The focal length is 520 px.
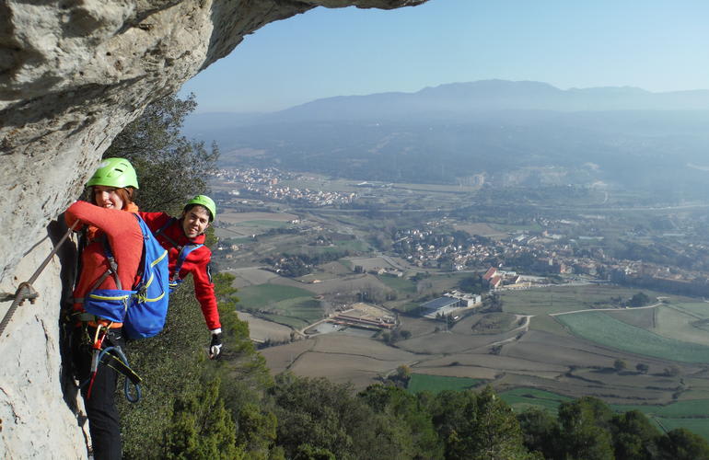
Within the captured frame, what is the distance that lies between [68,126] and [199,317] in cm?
964

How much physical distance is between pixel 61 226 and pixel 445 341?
46.0m

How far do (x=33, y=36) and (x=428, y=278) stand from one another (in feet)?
216

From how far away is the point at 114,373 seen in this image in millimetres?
3938

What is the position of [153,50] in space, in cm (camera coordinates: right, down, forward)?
(-121, -108, 310)

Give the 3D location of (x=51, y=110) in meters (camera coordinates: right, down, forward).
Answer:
(-1.61, -0.63, 2.74)

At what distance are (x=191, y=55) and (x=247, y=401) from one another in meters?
15.0

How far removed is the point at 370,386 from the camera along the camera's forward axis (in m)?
23.9

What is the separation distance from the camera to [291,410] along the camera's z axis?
60.8 ft

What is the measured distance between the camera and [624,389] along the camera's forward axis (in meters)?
37.7

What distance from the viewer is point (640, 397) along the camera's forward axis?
36.6m

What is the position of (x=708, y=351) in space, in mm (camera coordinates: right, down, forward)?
(30783, 10608, 44969)

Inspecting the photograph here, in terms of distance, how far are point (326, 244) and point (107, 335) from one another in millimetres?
75197

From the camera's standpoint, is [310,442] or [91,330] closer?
[91,330]

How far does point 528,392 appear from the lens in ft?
120

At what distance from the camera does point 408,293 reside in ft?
199

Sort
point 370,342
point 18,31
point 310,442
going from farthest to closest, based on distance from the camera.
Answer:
point 370,342, point 310,442, point 18,31

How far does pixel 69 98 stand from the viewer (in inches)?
109

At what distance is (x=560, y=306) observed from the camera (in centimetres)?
5609

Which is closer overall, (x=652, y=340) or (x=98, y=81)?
(x=98, y=81)

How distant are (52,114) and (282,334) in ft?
144

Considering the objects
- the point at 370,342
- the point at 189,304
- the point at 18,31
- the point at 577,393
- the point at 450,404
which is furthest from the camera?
the point at 370,342
